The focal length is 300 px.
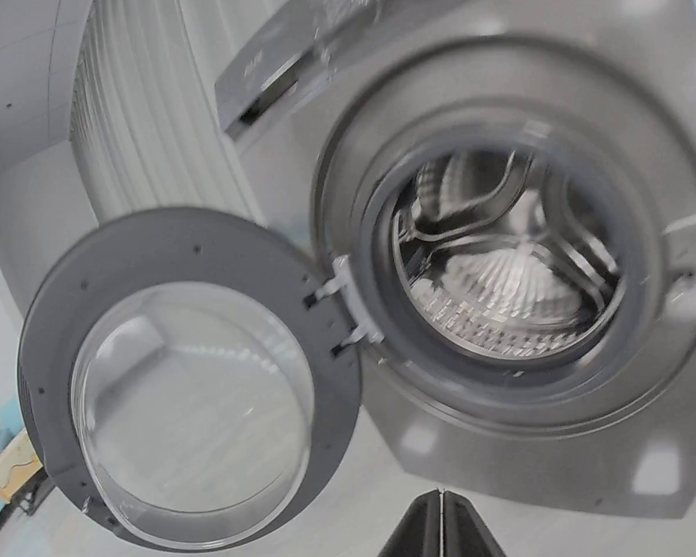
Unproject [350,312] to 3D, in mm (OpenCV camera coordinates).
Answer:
(3, 48, 443)

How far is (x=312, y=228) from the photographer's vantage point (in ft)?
1.41

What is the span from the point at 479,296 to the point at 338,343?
0.32 m

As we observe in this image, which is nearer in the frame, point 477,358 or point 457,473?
point 477,358

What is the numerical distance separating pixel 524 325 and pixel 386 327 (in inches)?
9.96

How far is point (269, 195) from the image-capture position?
45.6 cm

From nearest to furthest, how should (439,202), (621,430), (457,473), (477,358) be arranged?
(621,430) < (477,358) < (457,473) < (439,202)

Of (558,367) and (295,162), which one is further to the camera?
(295,162)

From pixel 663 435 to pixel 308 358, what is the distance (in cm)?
47.4

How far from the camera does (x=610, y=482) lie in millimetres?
269

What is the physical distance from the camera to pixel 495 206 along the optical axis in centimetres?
53.3

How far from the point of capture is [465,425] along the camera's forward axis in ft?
1.32

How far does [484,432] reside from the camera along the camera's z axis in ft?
1.27

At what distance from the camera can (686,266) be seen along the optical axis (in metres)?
0.15

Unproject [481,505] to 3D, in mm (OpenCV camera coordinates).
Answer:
(248, 459, 464)

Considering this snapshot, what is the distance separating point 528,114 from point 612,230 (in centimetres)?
12.2

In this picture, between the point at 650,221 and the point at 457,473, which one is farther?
the point at 457,473

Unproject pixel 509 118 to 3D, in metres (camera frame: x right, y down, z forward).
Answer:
(0.125, -0.142, 0.221)

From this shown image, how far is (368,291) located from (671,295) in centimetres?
35.2

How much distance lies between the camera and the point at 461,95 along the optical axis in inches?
9.39

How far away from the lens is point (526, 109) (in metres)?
0.21

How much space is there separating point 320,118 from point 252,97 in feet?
0.39

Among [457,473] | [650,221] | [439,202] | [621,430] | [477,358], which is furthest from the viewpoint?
[439,202]
